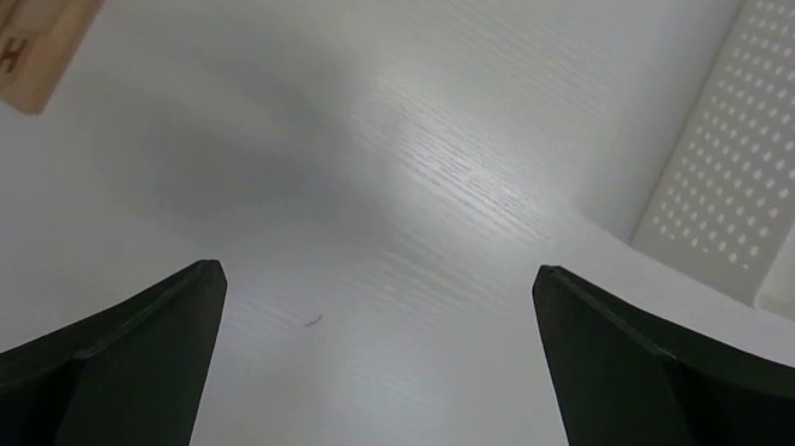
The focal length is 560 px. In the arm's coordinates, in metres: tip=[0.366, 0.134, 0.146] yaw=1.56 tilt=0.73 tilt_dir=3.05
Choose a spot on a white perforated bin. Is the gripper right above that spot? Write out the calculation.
White perforated bin: at (733, 216)
Where the gripper would land: (354, 204)
Gap right in the image ≈ 0.175 m
Gap up in the image ≈ 0.001 m
Image right, in the arm's axes = (cos(yaw), sin(yaw)) = (cos(1.56), sin(1.56)) = (0.011, 1.000)
Image up, in the arm's axes = (-sin(yaw), cos(yaw)) = (-1.000, 0.011)
Move = gap right × image right + gap up × image up = 0.175 × (0.011, 1.000) + 0.001 × (-1.000, 0.011) = (0.001, 0.175) m
New position = tip + move = (0.366, 0.134) + (0.001, 0.175) = (0.367, 0.309) m
Length of the move = √(0.001² + 0.175²) = 0.175 m
Lined up (within 0.02 m)? 0.175 ≥ 0.02, so no
